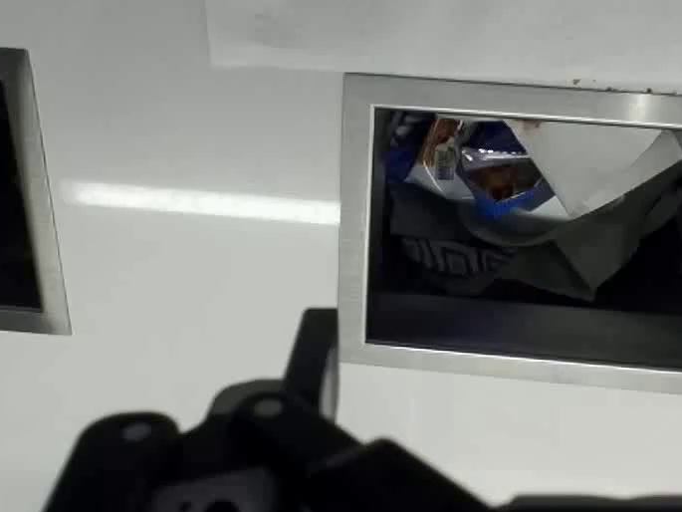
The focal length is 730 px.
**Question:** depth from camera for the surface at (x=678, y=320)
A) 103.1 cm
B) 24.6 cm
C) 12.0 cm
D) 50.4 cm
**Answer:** D

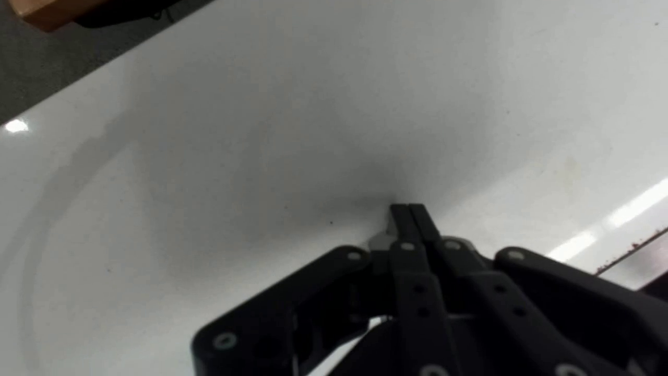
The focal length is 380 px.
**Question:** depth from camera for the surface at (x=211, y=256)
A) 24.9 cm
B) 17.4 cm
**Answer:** B

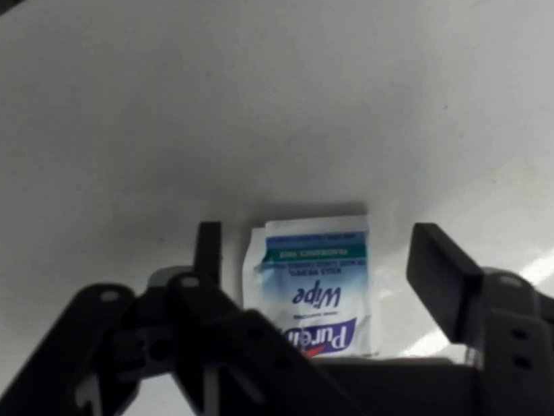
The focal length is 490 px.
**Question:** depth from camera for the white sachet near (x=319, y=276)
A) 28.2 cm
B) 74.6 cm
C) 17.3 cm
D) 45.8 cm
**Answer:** C

